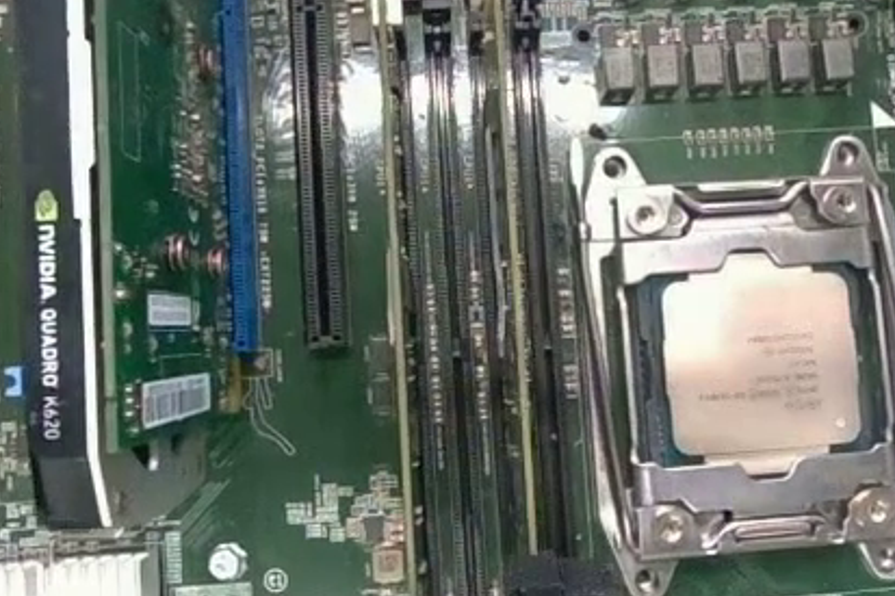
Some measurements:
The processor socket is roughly 43 mm across.
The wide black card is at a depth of 125 mm.
